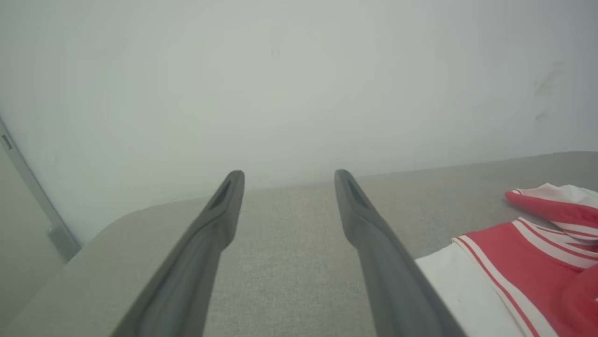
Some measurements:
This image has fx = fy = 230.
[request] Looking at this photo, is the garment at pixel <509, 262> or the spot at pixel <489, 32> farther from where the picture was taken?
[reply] the spot at pixel <489, 32>
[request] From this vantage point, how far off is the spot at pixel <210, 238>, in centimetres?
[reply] 7.2 centimetres
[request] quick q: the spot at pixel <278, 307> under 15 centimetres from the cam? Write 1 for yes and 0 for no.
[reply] 0
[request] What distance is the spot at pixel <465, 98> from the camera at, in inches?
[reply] 23.4 inches
